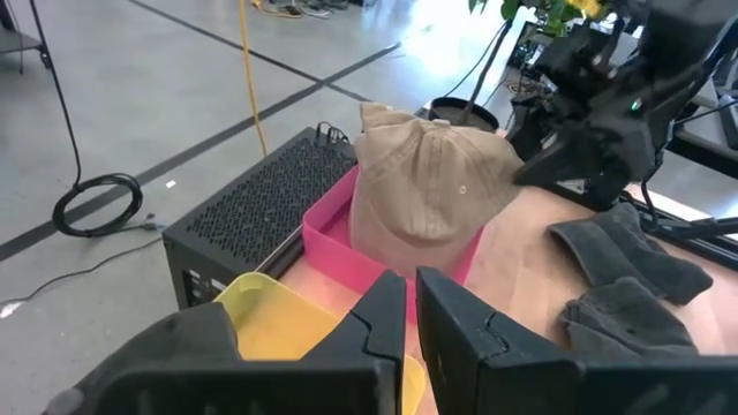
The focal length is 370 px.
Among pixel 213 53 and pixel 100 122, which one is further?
pixel 213 53

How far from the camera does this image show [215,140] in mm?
1984

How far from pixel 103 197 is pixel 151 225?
236mm

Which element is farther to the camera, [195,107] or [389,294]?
[195,107]

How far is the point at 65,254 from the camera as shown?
1.30 m

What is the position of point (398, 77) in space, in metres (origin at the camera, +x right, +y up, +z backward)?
(0.220, 1.116, -3.109)

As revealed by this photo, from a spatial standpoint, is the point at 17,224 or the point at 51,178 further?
the point at 51,178

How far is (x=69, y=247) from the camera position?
1330 millimetres

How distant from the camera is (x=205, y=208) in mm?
848

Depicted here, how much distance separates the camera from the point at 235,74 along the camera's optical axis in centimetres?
259.1

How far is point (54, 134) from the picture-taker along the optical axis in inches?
69.32

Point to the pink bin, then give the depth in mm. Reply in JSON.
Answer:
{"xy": [334, 249], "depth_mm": 404}

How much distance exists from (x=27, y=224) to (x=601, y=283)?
180.6 cm

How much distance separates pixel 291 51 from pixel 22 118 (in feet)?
6.12

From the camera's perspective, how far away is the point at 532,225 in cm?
60.4

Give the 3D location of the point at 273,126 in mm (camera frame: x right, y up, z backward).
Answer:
(-577, 502, -2192)

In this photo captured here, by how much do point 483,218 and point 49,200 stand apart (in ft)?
5.79

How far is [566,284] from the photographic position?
0.52 meters
